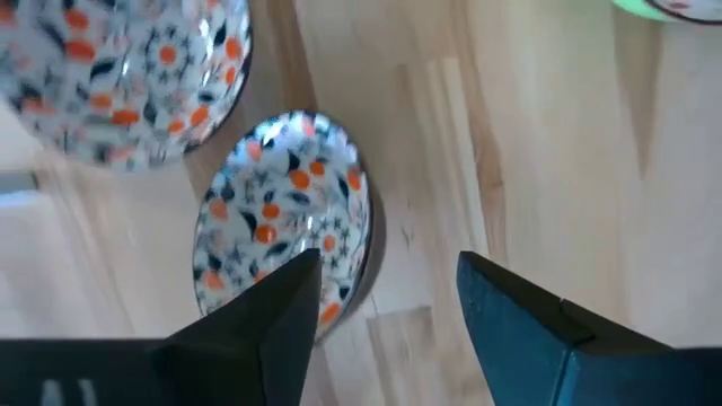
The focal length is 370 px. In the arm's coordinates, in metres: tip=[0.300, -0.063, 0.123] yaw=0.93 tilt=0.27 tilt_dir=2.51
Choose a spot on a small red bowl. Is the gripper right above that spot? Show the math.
Small red bowl: at (282, 220)
Spot straight below the gripper: (380, 220)
Offset right in the picture ≈ -0.061 m
Offset up in the picture ≈ 0.000 m
Picture right, in the arm's axes = (cos(yaw), sin(yaw)) = (cos(0.93), sin(0.93)) = (0.598, 0.802)
Picture up, in the arm's axes = (-sin(yaw), cos(yaw)) = (-0.802, 0.598)
Move = offset right · picture right + offset up · picture up = -0.061 · (0.598, 0.802) + 0.000 · (-0.802, 0.598) = (-0.036, -0.049) m
Goal = tip + move = (0.300, -0.063) + (-0.036, -0.049) = (0.264, -0.112) m
Length of the move = √((-0.036)² + (-0.049)²) = 0.061 m
Lined up (within 0.02 m)? 0.061 ≥ 0.02, so no
